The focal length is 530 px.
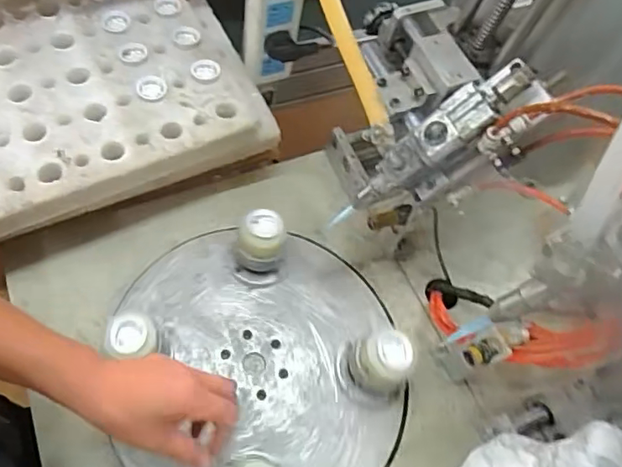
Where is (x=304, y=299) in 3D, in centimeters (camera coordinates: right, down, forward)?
(-1.2, 8.1, 67.0)

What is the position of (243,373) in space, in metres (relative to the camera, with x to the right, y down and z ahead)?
(-0.082, 0.160, 0.617)

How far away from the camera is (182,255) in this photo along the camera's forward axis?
658mm

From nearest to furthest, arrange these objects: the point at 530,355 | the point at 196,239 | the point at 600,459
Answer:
the point at 600,459
the point at 530,355
the point at 196,239

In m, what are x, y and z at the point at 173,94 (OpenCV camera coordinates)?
(-0.166, -0.166, 0.611)

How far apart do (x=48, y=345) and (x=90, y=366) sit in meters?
0.04

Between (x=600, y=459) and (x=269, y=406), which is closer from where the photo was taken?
(x=600, y=459)

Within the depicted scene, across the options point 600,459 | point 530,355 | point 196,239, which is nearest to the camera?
point 600,459

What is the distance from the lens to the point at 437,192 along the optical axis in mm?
548

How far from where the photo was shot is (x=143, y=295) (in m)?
0.63

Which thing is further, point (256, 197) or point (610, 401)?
point (256, 197)

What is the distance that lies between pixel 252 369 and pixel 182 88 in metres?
0.34

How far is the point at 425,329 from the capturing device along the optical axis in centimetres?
68.4

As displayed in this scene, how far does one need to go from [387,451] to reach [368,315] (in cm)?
15.3

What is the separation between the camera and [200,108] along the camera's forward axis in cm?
61.1

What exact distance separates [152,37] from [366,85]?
0.30 metres

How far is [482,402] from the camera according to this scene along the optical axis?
2.147 ft

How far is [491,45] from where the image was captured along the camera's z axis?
609 mm

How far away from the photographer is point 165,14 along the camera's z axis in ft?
2.21

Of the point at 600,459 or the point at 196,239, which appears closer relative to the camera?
the point at 600,459

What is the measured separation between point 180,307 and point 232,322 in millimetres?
66

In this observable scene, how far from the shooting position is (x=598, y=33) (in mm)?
608

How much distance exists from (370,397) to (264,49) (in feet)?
1.42
